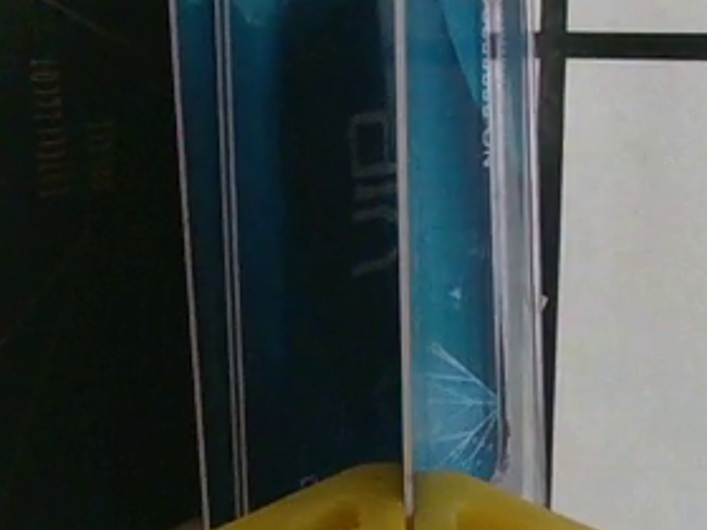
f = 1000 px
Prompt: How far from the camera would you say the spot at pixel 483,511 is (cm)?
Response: That's 8.4 centimeters.

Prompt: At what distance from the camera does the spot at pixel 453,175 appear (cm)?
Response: It's roughly 13.5 centimeters from the lens.

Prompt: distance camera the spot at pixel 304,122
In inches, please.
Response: 4.6 inches or so.

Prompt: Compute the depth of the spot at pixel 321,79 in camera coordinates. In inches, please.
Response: Roughly 4.6 inches.

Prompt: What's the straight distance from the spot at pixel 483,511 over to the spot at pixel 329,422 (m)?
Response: It's about 0.043 meters.

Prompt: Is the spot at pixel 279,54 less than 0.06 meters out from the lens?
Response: no

